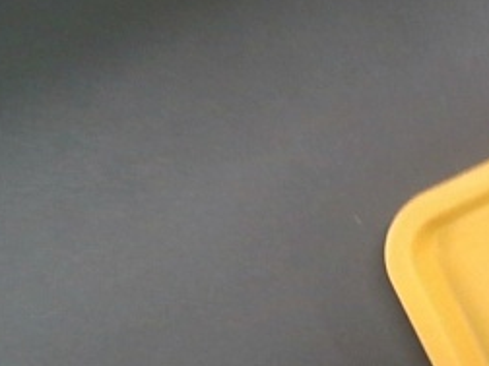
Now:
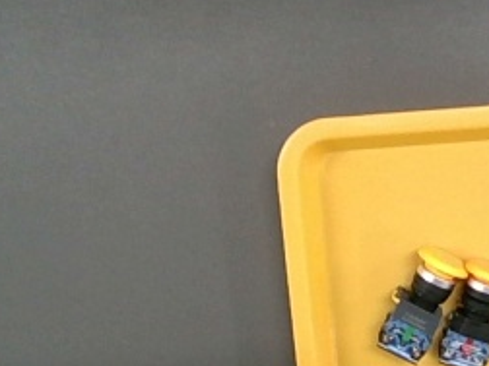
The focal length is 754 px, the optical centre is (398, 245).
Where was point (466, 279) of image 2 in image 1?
out of view
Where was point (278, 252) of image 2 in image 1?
[421, 364]
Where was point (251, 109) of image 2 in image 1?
[328, 213]
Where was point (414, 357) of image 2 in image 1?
out of view
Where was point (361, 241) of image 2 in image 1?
out of view
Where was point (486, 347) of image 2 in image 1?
out of view
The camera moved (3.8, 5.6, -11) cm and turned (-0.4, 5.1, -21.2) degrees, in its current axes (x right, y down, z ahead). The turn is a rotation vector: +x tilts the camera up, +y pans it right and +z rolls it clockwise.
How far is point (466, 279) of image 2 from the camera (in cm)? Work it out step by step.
Same point in image 1: out of view, so can't triangulate
Depth ≈ 53.2 cm
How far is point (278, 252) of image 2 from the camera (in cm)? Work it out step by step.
Same point in image 1: (421, 364)
Lens distortion: small
Corrected for the turn = (421, 364) rotated by (0.4, -5.1, 21.2) degrees = (312, 347)
Shift in y = 347 − 252 = 95 px
Pixels from centre = 347 − 245 = 102 px
Depth = (focal length × move down − pixels from centre × move ahead) / shift = (754 × 5.6 − 102 × (-11)) / 95 = (4222.4 − (-1122)) / 95 = 5344.4 / 95 = 56.3 cm
